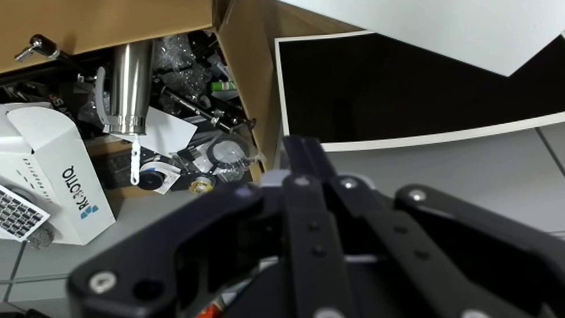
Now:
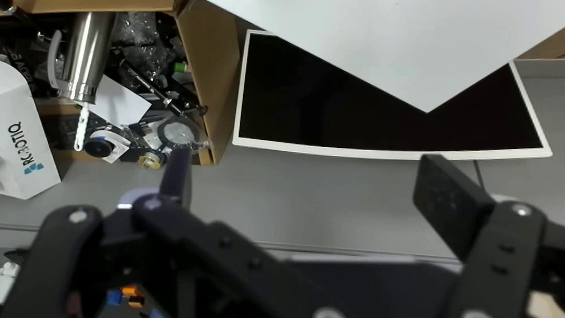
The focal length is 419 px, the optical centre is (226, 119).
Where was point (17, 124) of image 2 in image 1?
[70, 168]
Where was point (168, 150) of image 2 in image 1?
[219, 171]
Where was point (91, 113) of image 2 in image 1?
[141, 145]
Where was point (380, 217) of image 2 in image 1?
hidden
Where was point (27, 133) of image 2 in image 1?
[80, 176]
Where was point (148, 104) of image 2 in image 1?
[194, 127]
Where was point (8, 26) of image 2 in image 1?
[51, 72]
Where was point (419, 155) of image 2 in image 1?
[481, 131]
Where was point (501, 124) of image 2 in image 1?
[562, 85]
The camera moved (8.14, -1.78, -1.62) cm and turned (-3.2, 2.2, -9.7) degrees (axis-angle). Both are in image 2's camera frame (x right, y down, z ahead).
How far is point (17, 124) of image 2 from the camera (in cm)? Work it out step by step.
In image 1: (70, 168)
Lens distortion: small
Without the rotation = (70, 168) rotated by (3.2, -2.2, 9.7) degrees = (48, 116)
Shift in x = 48 − 17 = 31 px
Pixels from centre = 48 − 226 = -178 px
Depth = (focal length × move right − pixels from centre × move ahead) ÷ shift = (419 × 8.14 − (-178) × (-1.62)) ÷ 31 = (3410.66 − 288.36) ÷ 31 = 3122.3 ÷ 31 = 100.7 cm
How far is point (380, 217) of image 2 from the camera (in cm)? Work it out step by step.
In image 1: hidden, so can't triangulate
Depth by eye ≈ 108.5 cm
